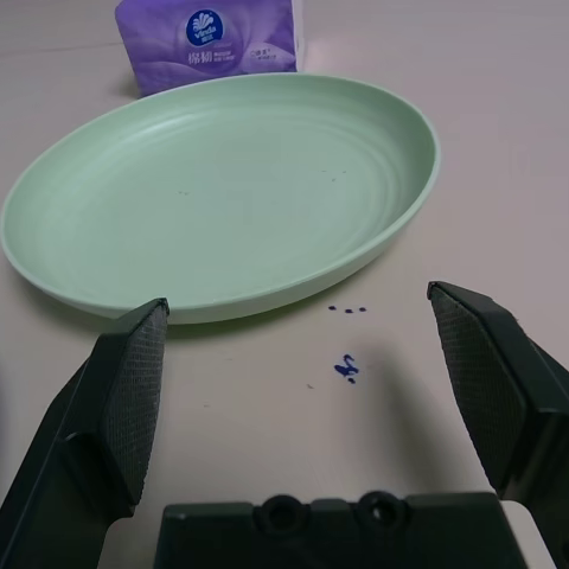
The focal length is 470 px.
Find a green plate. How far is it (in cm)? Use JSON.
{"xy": [231, 196], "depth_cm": 23.2}
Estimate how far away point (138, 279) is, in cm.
19.8
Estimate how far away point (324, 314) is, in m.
0.175
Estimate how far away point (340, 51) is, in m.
0.351
